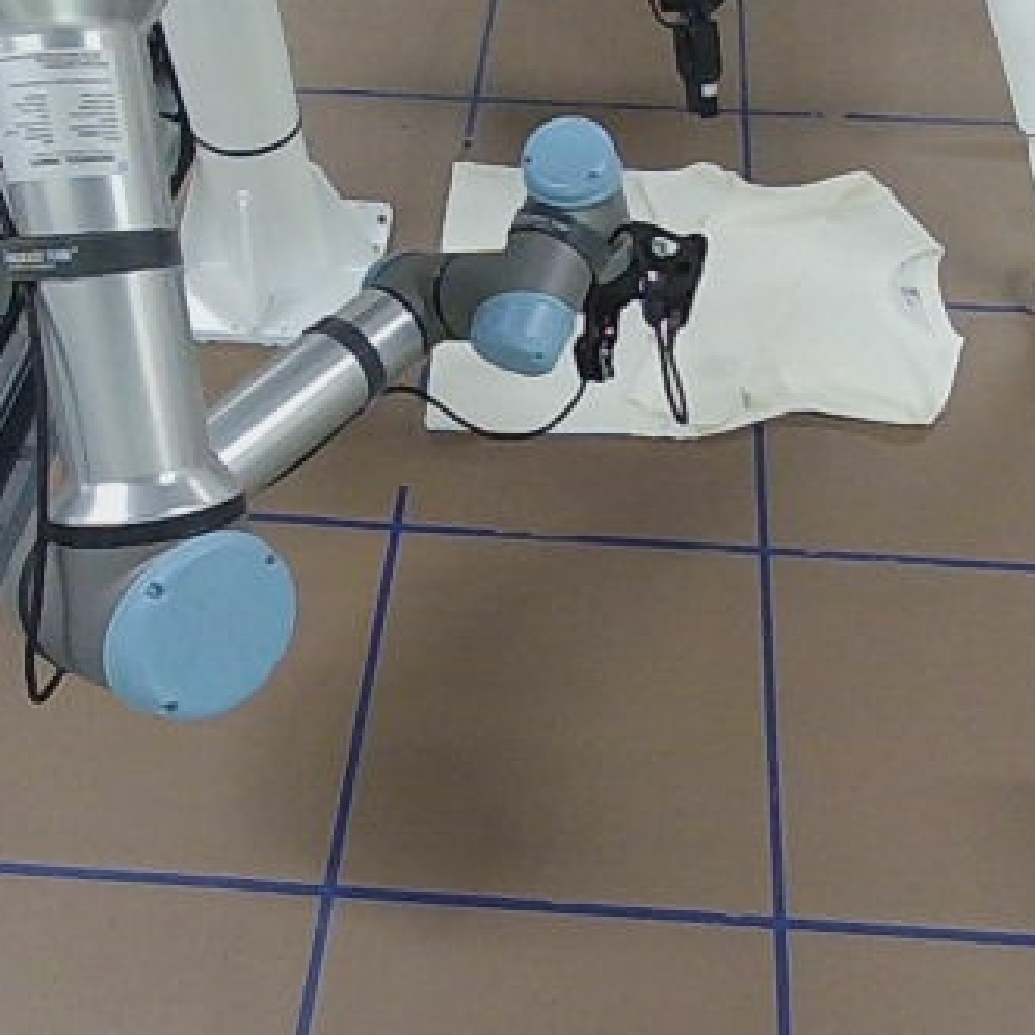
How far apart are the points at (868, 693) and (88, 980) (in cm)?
76.0
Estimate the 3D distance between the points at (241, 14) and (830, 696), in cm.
89.9
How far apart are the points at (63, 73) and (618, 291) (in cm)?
53.5
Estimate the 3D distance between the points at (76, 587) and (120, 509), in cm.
5.7
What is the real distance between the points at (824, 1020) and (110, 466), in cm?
71.5
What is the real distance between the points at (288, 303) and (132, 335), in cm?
82.2
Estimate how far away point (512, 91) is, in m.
1.724
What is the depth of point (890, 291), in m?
1.468
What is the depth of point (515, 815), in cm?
106.2
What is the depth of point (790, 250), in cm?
151.2
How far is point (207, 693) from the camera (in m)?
0.682
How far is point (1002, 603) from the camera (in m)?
1.200
